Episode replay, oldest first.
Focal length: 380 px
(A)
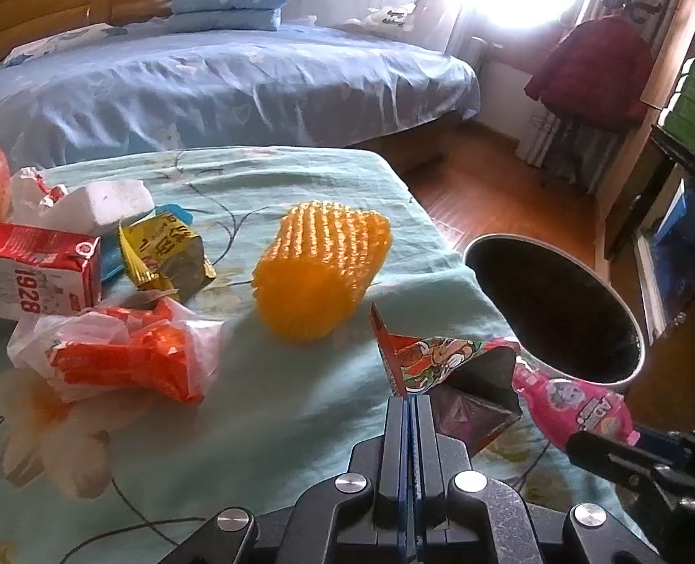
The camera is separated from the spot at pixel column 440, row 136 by 152.3 cm.
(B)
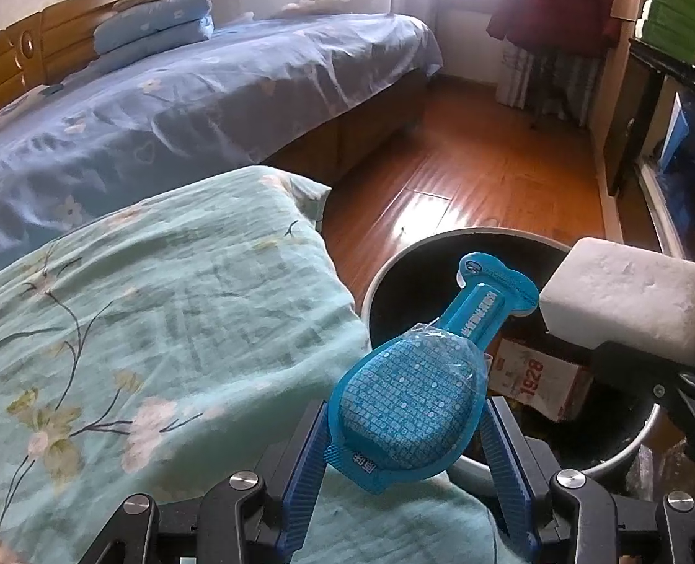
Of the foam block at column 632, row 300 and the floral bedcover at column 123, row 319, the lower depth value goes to the foam block.
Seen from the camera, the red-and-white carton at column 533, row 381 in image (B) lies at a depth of 26.8 cm.
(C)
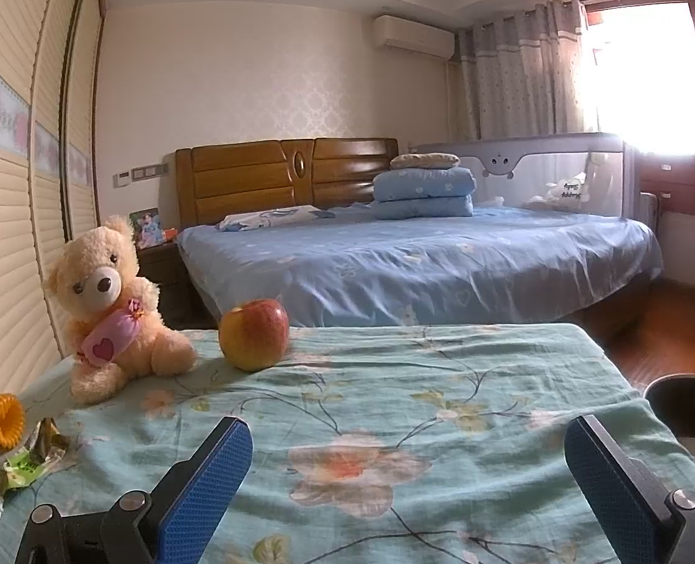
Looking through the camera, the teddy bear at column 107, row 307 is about 39.6 cm away.
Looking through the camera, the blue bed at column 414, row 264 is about 74.7 cm away.
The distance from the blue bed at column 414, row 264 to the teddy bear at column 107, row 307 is 55.3 cm.
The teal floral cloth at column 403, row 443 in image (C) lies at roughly 28.8 cm from the camera.
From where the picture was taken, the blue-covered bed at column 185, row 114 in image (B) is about 53.6 cm away.
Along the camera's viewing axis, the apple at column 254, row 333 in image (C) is 43.1 cm out.
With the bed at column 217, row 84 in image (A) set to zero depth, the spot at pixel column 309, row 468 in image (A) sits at -37.7 cm.
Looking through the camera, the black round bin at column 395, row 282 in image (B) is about 25.5 cm away.
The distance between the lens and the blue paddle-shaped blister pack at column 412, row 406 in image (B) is 10.5 cm.
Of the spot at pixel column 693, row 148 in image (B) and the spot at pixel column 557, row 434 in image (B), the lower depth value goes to the spot at pixel column 557, row 434 in image (B).
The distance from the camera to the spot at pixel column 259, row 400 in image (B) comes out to 15.3 cm.
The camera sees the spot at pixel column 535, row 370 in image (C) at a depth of 36.6 cm.
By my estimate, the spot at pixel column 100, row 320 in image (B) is 21.1 cm from the camera.
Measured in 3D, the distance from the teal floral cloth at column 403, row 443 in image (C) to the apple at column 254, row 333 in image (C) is 22.0 cm.
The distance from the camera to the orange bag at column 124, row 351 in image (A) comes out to 14.4 cm.
